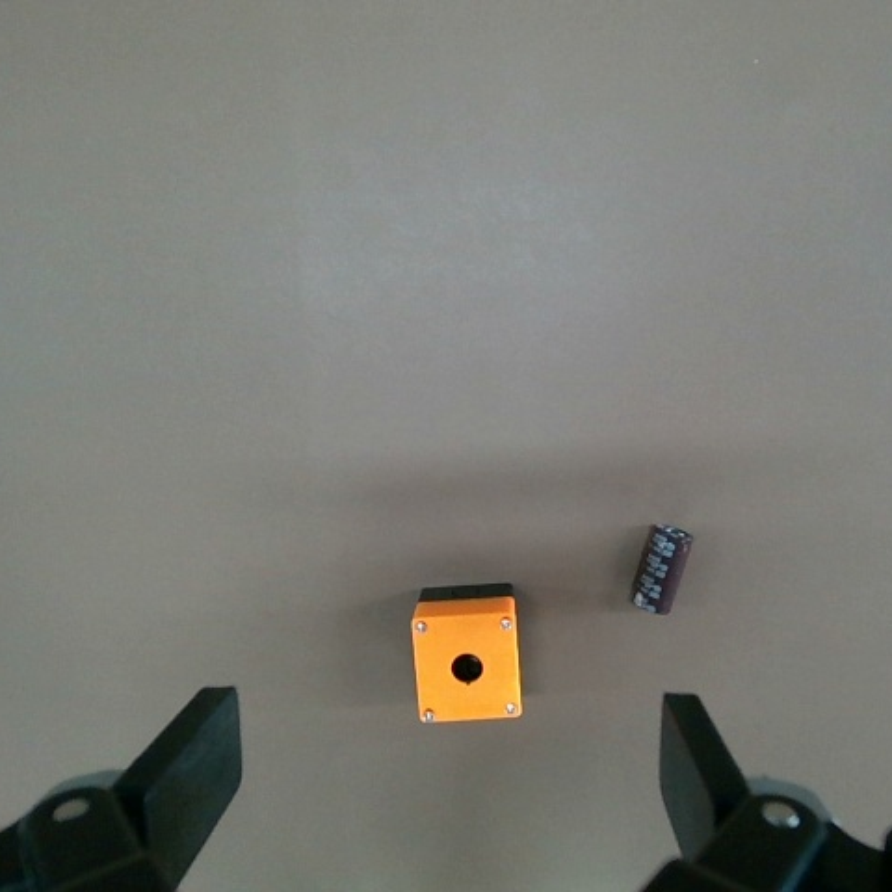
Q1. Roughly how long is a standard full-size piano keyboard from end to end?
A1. A standard 88-key piano keyboard is about 1.2 metres long.

Q2. What's the remaining forward stroke to the point @ 658,567? Answer in a sentence.
A2. The axial distance from the jaws to the point @ 658,567 is 0.35 m.

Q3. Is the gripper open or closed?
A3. The gripper is open, with its two fingers wide apart.

Q4. Given the gripper's current pointing direction, how far ahead of the fingertips is the orange cube @ 467,655? Answer in a sentence.
A4. In the gripper's forward direction, the gap from the tips to the orange cube @ 467,655 measures 0.33 m.

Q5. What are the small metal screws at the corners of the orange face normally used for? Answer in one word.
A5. Fastening

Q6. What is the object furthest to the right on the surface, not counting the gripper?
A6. It is a small dark cylinder with pale markings along its side, which looks like a capacitor.

Q7. Where is the point @ 658,567 left-right relative to the gripper fingers, and how far? Answer in a sentence.
A7. Seen from the wrist camera, the point @ 658,567 is offset from the fingertips by 0.13 m right.

